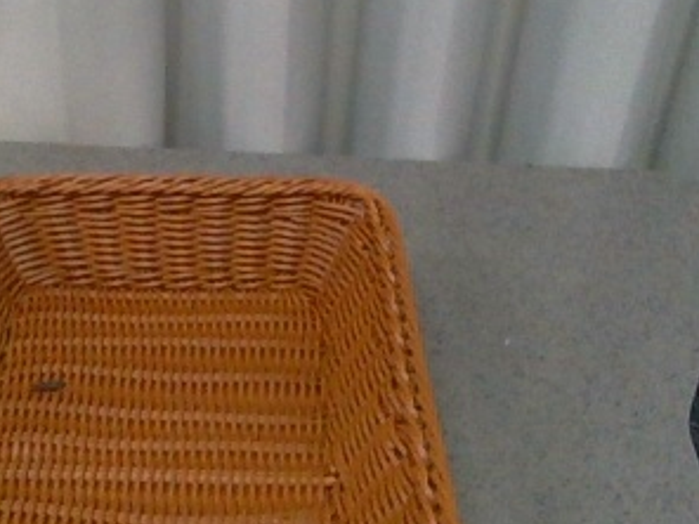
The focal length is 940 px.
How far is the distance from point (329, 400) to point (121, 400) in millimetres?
105

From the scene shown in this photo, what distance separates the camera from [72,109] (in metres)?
0.69

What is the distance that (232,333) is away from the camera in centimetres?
51.8

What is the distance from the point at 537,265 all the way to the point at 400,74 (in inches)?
7.26

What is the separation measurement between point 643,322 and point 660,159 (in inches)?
9.27

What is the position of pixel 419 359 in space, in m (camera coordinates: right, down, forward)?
(0.030, 0.043, 0.439)

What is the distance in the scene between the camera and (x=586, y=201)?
0.70 metres

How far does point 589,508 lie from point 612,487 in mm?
20

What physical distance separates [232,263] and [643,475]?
0.24m

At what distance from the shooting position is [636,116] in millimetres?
725

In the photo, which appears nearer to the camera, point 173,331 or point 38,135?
point 173,331

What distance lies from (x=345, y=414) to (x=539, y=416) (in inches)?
4.35

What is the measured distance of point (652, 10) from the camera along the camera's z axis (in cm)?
66.7

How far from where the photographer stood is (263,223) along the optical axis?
1.784 ft

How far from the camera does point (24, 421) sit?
45.2 cm

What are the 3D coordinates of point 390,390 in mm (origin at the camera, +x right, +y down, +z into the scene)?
(17, 56, 432)

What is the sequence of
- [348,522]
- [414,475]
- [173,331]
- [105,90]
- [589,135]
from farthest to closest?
[589,135]
[105,90]
[173,331]
[348,522]
[414,475]

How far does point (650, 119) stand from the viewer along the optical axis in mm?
737

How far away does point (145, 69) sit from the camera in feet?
2.23

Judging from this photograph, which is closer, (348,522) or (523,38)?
(348,522)

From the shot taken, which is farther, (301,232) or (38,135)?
(38,135)

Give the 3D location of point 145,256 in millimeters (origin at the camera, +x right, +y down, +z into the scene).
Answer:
(-119, -3, 540)

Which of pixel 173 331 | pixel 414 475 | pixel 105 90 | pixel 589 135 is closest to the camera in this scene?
pixel 414 475
